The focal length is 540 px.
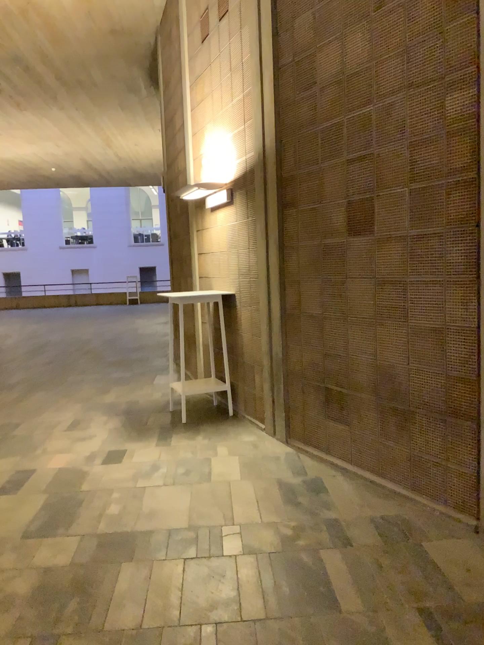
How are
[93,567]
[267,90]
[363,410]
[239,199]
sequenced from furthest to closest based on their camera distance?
[239,199]
[267,90]
[363,410]
[93,567]

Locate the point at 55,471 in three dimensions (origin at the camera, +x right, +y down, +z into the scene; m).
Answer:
(-1.31, 1.10, 3.80)

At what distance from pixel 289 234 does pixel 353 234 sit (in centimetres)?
70

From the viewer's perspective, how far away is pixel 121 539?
282 centimetres

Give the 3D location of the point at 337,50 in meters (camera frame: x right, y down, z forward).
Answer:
(0.61, -1.67, 3.38)

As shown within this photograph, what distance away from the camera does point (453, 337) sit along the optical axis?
9.24ft

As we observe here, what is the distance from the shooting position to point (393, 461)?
3.25m

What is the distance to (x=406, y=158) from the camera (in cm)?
298

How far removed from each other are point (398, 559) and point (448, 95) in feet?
7.53

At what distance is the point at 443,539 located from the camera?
274 cm

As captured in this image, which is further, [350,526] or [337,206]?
[337,206]

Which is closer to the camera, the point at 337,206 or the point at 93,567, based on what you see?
the point at 93,567

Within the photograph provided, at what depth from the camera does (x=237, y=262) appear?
482cm

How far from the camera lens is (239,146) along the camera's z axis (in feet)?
15.2

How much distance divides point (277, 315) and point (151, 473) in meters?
1.49

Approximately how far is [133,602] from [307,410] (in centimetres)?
201

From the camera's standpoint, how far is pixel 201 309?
4.89 m

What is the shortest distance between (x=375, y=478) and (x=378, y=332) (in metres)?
0.93

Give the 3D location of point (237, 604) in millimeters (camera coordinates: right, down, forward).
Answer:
(-17, 1222, 2268)

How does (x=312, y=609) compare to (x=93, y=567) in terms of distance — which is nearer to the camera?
(x=312, y=609)

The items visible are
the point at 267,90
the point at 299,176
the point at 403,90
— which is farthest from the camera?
the point at 267,90

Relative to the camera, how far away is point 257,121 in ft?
13.9

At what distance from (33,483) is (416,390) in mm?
2547
